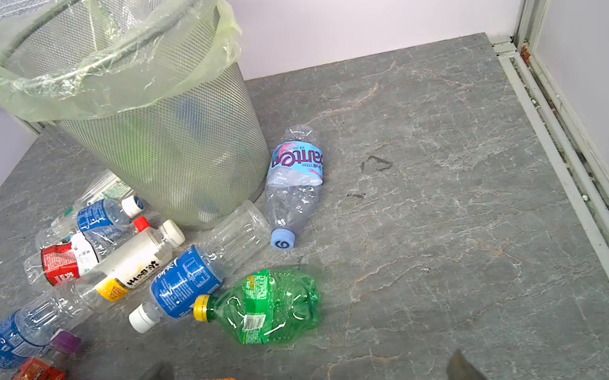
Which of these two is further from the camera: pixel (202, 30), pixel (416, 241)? pixel (416, 241)
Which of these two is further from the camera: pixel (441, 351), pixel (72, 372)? pixel (72, 372)
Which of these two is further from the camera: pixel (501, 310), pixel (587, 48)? pixel (587, 48)
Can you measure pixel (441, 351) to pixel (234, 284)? roughly 25.2 cm
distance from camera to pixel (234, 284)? roughly 41.2 cm
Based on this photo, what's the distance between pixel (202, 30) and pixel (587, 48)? roughly 53.6 cm
